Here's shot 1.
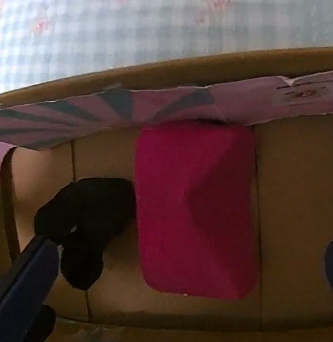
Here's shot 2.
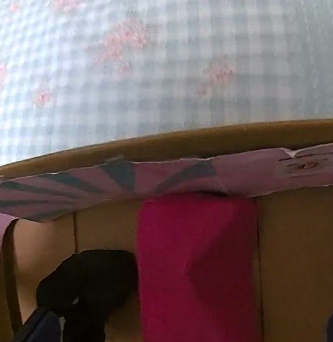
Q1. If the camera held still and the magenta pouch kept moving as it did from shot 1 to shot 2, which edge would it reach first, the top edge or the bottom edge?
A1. the bottom edge

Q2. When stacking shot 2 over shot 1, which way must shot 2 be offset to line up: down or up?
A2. up

